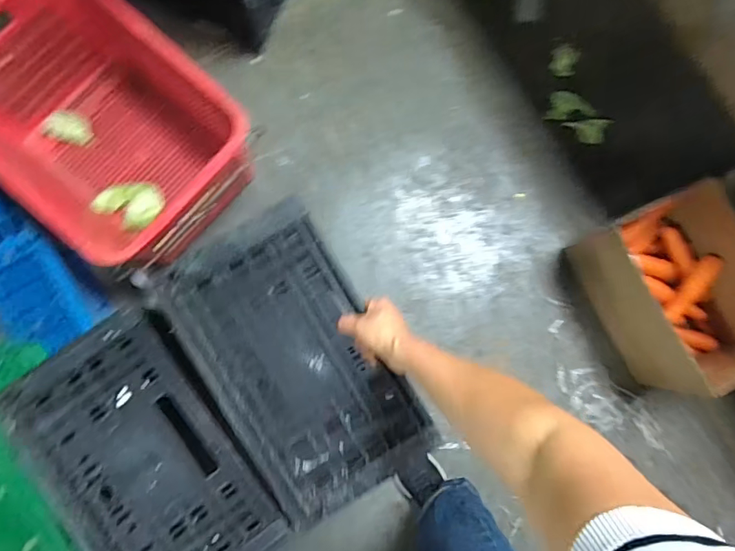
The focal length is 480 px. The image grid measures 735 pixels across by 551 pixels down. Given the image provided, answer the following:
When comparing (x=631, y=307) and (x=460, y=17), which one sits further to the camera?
(x=460, y=17)

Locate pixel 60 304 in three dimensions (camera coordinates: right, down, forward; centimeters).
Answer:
(-70.2, 6.8, 110.6)

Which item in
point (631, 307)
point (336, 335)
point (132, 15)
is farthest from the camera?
point (631, 307)

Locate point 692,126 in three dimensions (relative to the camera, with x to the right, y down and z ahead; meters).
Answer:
(0.900, -0.412, 1.301)

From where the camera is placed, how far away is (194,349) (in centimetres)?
62.6

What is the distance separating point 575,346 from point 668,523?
3.617ft

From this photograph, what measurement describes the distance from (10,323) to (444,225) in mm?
1069

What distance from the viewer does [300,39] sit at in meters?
1.30

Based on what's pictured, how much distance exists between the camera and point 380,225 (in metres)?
1.27

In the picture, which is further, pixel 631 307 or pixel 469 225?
pixel 469 225

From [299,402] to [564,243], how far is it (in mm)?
928

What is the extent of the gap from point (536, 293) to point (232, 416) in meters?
0.89

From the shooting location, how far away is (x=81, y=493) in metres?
0.63

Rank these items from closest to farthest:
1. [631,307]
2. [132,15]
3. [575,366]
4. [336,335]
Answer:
[336,335] < [132,15] < [631,307] < [575,366]

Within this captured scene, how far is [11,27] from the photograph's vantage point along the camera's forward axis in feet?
3.62

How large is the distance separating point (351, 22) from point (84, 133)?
77.5cm

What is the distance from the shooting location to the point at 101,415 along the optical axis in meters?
0.65

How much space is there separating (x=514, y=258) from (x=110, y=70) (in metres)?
1.18

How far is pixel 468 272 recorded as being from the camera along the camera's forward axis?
4.180 feet

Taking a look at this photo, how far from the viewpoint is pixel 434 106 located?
1303 millimetres

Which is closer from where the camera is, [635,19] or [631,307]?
[631,307]

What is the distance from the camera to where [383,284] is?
4.091ft

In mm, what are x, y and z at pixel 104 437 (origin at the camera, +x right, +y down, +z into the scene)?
(-356, 221, 652)
